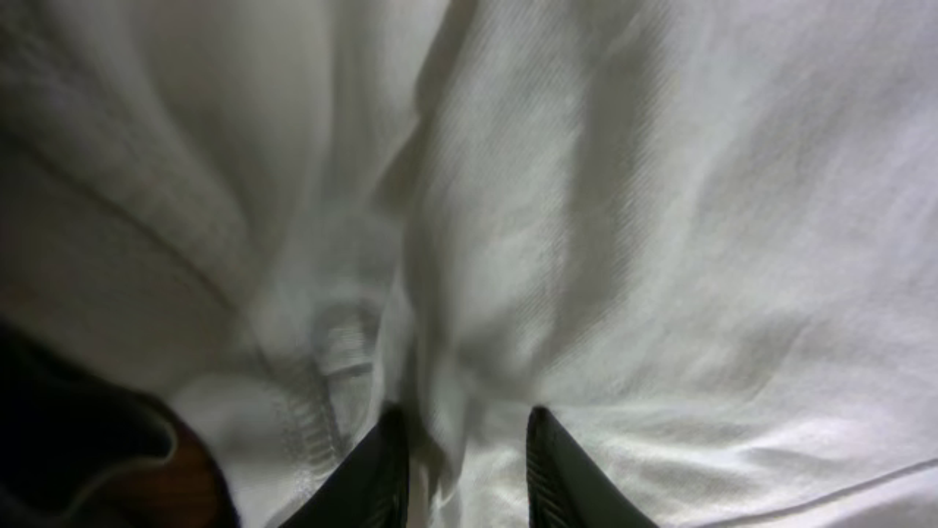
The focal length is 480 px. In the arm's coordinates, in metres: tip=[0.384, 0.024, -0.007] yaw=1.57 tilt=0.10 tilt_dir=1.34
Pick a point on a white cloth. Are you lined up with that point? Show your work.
White cloth: at (474, 210)
Where the gripper would land: (465, 427)
Offset right in the image ~ 0.001 m
Offset up in the image ~ 0.046 m
Image right, in the arm's axes = (cos(yaw), sin(yaw)) = (cos(1.57), sin(1.57)) = (0.001, 1.000)
Image up, in the arm's axes = (-sin(yaw), cos(yaw)) = (-1.000, 0.001)
Move = offset right * image right + offset up * image up = 0.001 * (0.001, 1.000) + 0.046 * (-1.000, 0.001) = (-0.046, 0.001) m
New position = tip + move = (0.384, 0.024) + (-0.046, 0.001) = (0.338, 0.025) m
Length of the move = sqrt((-0.046)**2 + 0.001**2) = 0.046 m
Lined up (within 0.02 m)? 0.046 >= 0.02, so no
